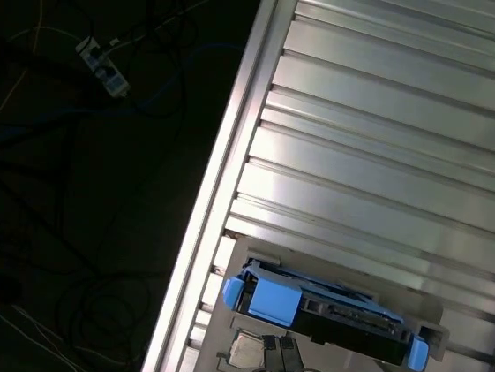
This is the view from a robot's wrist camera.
To pick up the white power strip, how wide is it across?
1) 166 mm 2) 73 mm 3) 110 mm
2
how long is the white power strip actually, not in the image
1) 238 mm 2) 436 mm 3) 71 mm 4) 131 mm
1
